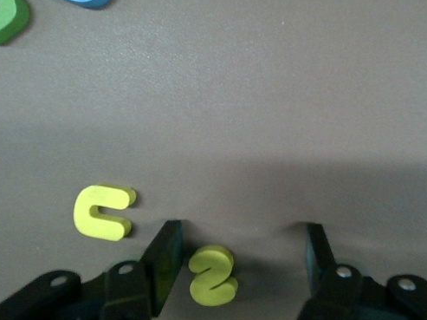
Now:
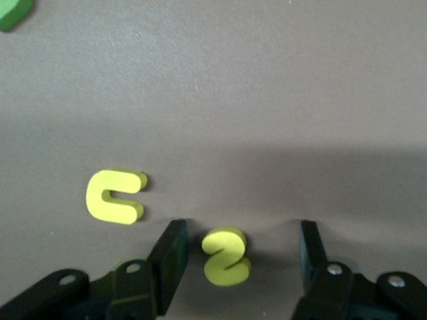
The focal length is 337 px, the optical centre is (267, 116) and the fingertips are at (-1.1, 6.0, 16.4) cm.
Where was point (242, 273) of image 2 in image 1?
[229, 293]
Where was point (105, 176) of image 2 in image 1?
[93, 191]
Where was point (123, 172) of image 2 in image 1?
[112, 187]
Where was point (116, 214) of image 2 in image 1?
[103, 230]
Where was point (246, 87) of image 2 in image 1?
[237, 105]
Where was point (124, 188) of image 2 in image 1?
[112, 204]
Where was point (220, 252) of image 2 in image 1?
[207, 271]
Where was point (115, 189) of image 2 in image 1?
[103, 205]
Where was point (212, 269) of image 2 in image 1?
[198, 288]
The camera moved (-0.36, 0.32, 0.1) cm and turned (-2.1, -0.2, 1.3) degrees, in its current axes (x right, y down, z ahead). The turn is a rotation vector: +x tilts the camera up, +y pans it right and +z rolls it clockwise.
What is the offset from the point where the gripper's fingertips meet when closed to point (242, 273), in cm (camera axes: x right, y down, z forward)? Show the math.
Same point in image 1: (229, 293)
Lens distortion: small
Corrected for the turn = (229, 293) rotated by (2.1, 0.2, -1.3) degrees = (235, 278)
Parallax in x = 235 - 242 = -7 px, too small to triangulate
Depth ≈ 15.0 cm
Right of the camera = (x - centre x) × depth / focal length = (242 - 267) × 15.0 / 337 = -1.1 cm
Down from the camera = (y - centre y) × depth / focal length = (273 - 116) × 15.0 / 337 = 7.0 cm
Offset = (right, down, depth) - fingertips = (-1.1, 7.0, 15.0) - (-1.1, 6.0, 16.4) = (0.0, 1.0, -1.4) cm
Between the fingers? yes
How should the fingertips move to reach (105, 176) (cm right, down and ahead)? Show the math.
Same point in image 1: (93, 191)
Lens distortion: small
Corrected for the turn = (93, 191) rotated by (2.1, 0.2, -1.3) degrees = (97, 182)
Parallax in x = 97 - 105 = -8 px, too small to triangulate
Depth ≈ 15.0 cm
Right of the camera = (x - centre x) × depth / focal length = (105 - 267) × 15.0 / 337 = -7.2 cm
Down from the camera = (y - centre y) × depth / focal length = (176 - 116) × 15.0 / 337 = 2.7 cm
Offset = (right, down, depth) - fingertips = (-7.2, 2.7, 15.0) - (-1.1, 6.0, 16.4) = (-6.1, -3.3, -1.4) cm
Between the fingers? no
